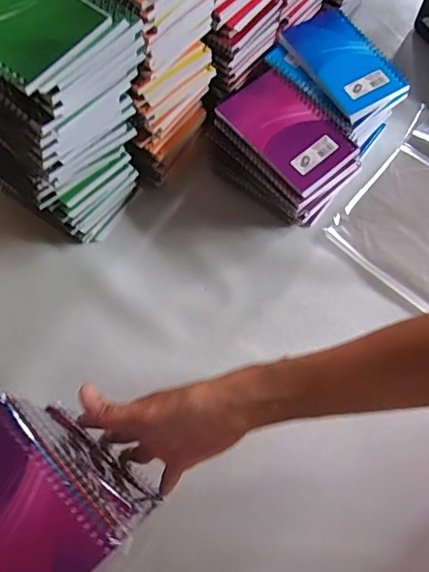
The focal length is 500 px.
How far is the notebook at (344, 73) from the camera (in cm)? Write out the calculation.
Edges: (306, 21), (380, 107)
Physical size ~ 12.3 cm
Apparent size = sqrt((380 - 306)**2 + (107 - 21)**2) = 113 px
Depth = focal length * physical size / apparent size = 500 * 12.3 / 113 = 54.4 cm
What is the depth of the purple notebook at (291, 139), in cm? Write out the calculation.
Edges: (239, 90), (332, 176)
Physical size ~ 12.9 cm
Apparent size = sqrt((332 - 239)**2 + (176 - 90)**2) = 127 px
Depth = focal length * physical size / apparent size = 500 * 12.9 / 127 = 50.8 cm
